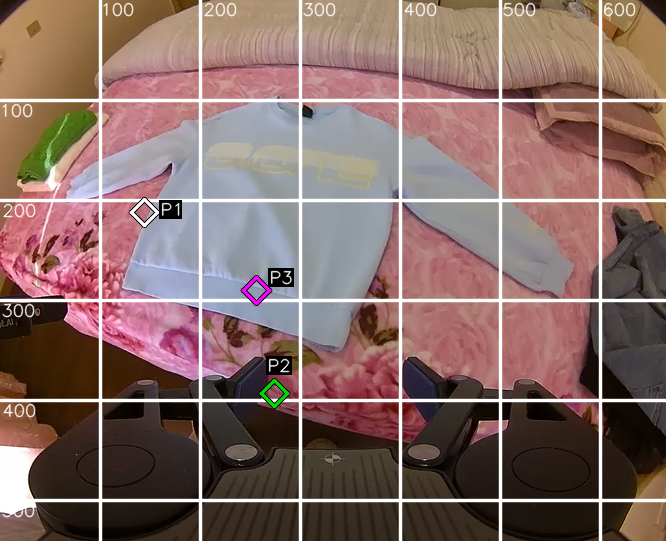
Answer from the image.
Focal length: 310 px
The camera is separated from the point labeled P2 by 42.6 centimetres.
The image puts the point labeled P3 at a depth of 44.4 centimetres.
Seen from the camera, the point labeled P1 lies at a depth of 50.8 centimetres.
